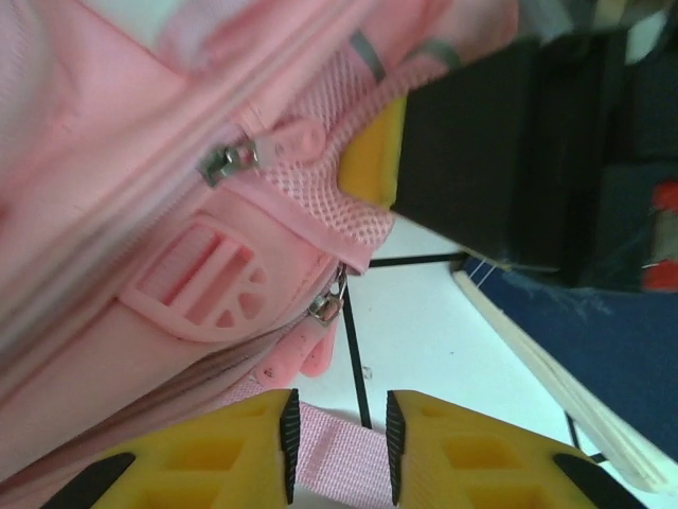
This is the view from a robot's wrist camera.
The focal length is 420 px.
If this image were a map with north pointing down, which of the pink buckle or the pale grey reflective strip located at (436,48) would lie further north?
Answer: the pink buckle
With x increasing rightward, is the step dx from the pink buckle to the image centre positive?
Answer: yes
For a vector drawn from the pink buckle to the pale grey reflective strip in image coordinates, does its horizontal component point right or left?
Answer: right
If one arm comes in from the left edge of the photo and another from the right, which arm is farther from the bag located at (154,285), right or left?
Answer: right
